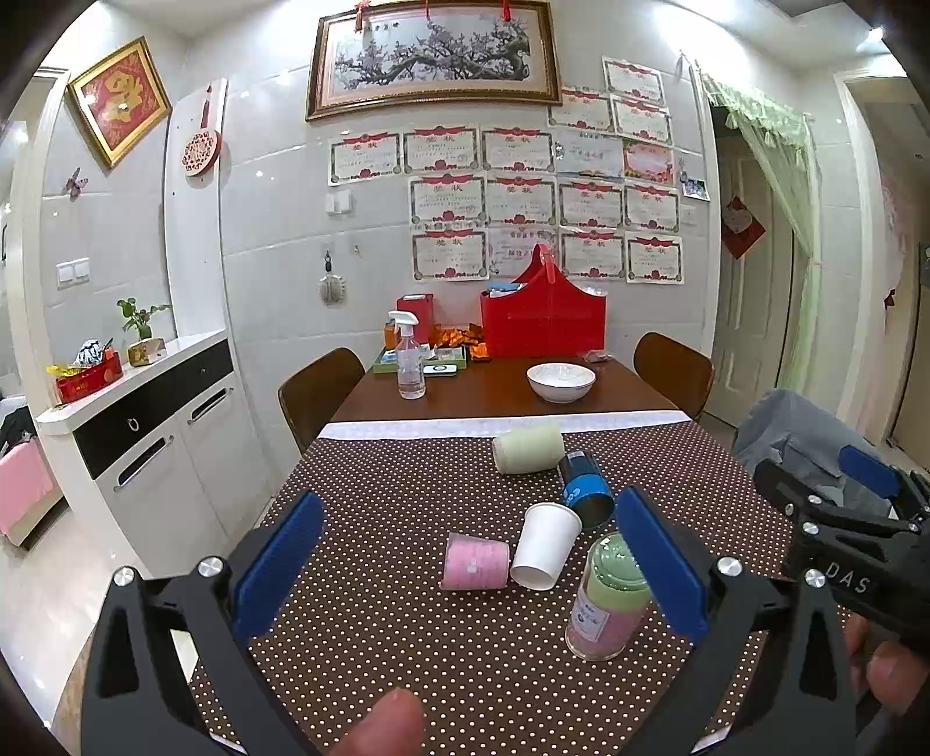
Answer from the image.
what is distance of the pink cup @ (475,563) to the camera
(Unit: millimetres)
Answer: ~353 mm
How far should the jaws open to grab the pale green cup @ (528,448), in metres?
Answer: ~0.075 m
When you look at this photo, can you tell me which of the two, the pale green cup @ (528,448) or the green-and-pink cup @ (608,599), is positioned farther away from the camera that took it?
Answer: the pale green cup
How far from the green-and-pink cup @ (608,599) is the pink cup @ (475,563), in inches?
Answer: ~6.4 in
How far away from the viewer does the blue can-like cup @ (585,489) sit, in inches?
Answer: ~17.4 in
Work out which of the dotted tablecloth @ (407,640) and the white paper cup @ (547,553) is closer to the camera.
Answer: the dotted tablecloth
